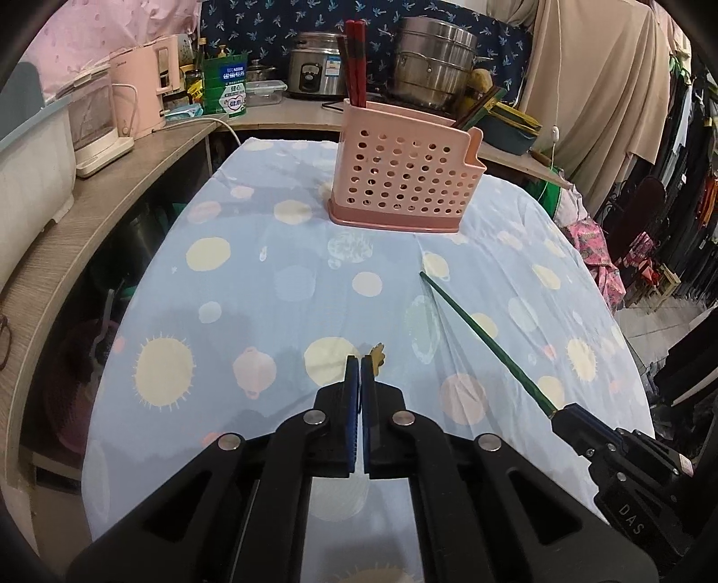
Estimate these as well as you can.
Q1. What depth does the camera see the pink perforated utensil holder at 403,180 at?
A1. 294 mm.

Q2. Compare the rice cooker at 314,67 with the point at 395,304: which one is closer to the camera?
A2. The point at 395,304.

Q3. So how far away from us is the blue cloth at 269,292 in this picture?
A3. 248 mm.

Q4. Relative to the camera, is the point at 370,66 nearer than the point at 341,419?
A4. No.

Q5. What is the depth value of the point at 346,330?
A5. 237 mm.

